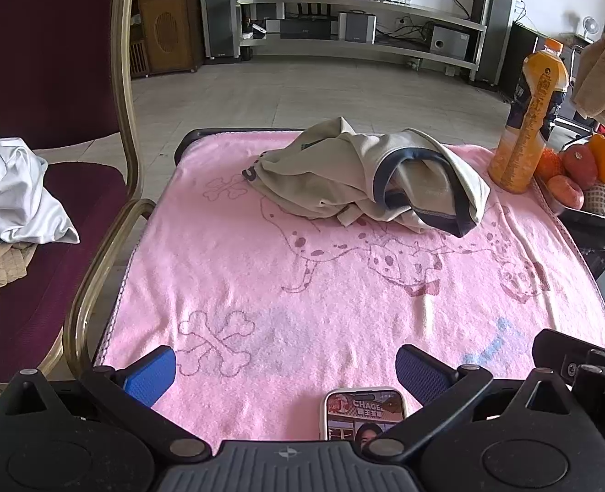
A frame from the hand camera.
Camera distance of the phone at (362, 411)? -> 27.5 cm
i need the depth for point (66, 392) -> 7.2 cm
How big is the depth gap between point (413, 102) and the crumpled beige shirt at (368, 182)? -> 127.7 cm
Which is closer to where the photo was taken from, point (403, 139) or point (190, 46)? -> point (403, 139)
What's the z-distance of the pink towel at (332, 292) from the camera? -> 37.5 cm
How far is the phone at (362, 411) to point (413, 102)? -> 175.3 cm
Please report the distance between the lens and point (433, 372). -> 10.8 cm
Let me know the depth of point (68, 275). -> 33.0 cm
